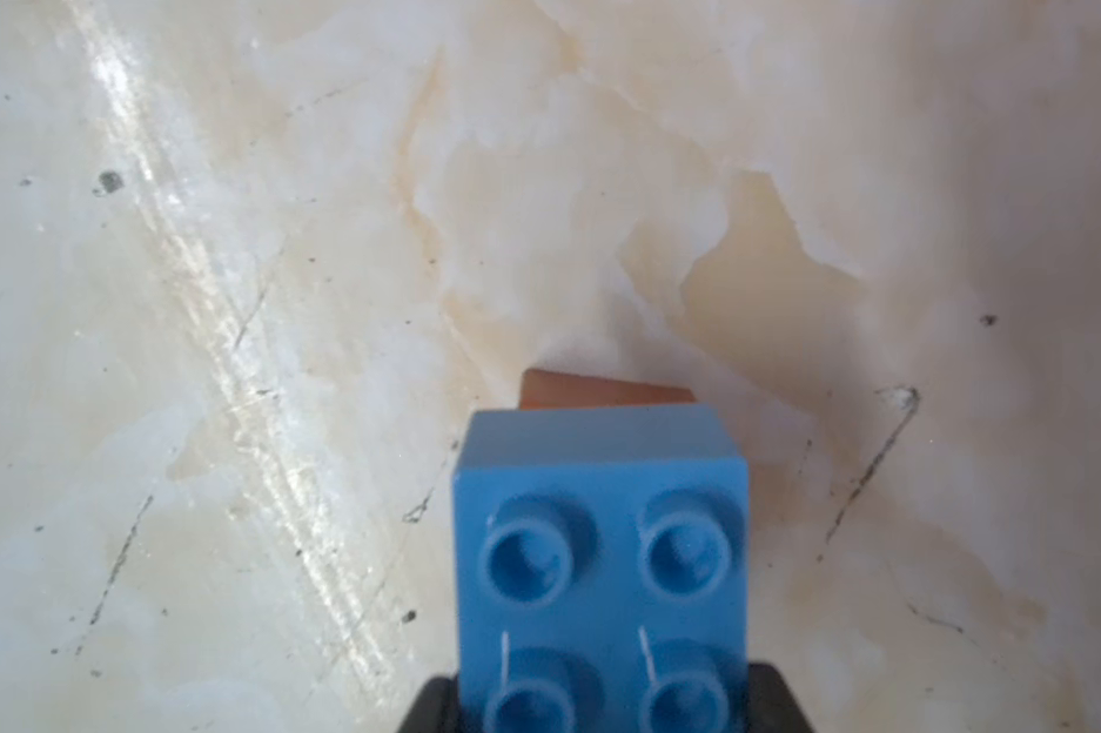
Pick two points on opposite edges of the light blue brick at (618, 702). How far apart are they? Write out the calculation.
Physical size ~ 3.0 cm
Opposite edges: (462, 702), (743, 702)
Size in the image = 743 - 462 = 281 px
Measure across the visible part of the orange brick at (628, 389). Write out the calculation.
Physical size ~ 3.0 cm
Opposite edges: (521, 389), (686, 389)
Size in the image = 686 - 521 = 165 px
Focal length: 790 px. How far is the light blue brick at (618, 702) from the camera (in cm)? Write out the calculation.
Distance from the camera = focal length * physical size / size in the image = 790 * 3.0 / 281 = 8.4 cm
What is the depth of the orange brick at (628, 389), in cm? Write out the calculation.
Distance from the camera = focal length * physical size / size in the image = 790 * 3.0 / 165 = 14.4 cm
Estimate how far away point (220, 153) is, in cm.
13.4
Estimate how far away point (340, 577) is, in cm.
14.4
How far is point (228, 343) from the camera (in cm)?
13.8
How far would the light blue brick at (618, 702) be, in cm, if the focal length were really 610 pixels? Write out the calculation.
Distance from the camera = focal length * physical size / size in the image = 610 * 3.0 / 281 = 6.5 cm
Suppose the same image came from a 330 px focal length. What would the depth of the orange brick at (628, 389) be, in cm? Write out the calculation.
Distance from the camera = focal length * physical size / size in the image = 330 * 3.0 / 165 = 6.0 cm
